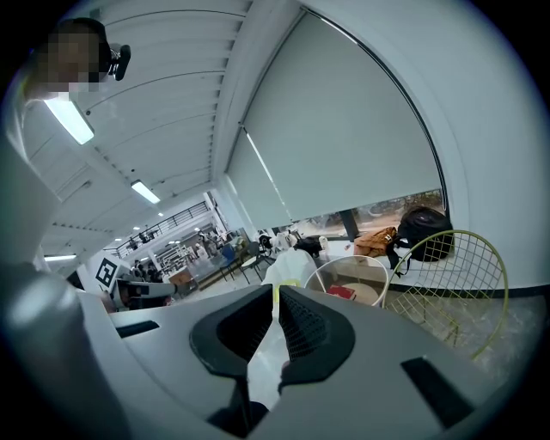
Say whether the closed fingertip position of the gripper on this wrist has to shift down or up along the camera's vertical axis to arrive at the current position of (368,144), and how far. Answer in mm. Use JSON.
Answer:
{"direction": "up", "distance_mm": 608}

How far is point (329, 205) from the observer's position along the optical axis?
50.67 inches

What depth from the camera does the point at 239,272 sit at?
3136 mm

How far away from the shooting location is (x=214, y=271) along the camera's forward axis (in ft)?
11.497

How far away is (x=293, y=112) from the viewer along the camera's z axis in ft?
3.469

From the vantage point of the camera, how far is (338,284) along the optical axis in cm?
106.6

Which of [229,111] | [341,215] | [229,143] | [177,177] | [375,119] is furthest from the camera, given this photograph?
[177,177]

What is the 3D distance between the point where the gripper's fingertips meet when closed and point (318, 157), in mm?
1283

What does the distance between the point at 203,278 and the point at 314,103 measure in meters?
4.425

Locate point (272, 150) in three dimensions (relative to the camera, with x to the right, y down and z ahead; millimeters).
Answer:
(-42, -931, 1572)

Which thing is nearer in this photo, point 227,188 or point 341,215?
point 341,215

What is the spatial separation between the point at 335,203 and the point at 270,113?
1.284 meters

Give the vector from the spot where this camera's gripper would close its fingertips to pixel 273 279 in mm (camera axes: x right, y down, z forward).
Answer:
(-24, 710, 1517)

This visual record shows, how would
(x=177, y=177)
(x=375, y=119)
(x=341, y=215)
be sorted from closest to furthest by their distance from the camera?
1. (x=375, y=119)
2. (x=341, y=215)
3. (x=177, y=177)

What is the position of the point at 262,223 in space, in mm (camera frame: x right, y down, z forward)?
(-305, 27, 2903)

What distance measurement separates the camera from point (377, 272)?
809 mm

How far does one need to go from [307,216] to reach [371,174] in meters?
0.924

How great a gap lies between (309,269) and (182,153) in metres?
2.945

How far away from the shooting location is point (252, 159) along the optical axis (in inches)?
81.06

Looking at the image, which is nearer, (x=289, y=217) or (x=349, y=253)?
(x=349, y=253)

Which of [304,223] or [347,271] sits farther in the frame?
[304,223]

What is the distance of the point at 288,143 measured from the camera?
4.315 feet

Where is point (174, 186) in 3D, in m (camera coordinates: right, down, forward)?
(-2.746, -0.950, 2.938)

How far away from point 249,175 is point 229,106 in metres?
1.235

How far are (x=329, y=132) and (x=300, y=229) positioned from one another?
4.800 feet

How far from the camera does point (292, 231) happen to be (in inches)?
79.16

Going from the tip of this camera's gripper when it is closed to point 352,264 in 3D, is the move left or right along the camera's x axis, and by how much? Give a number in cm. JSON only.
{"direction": "right", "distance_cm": 67.9}
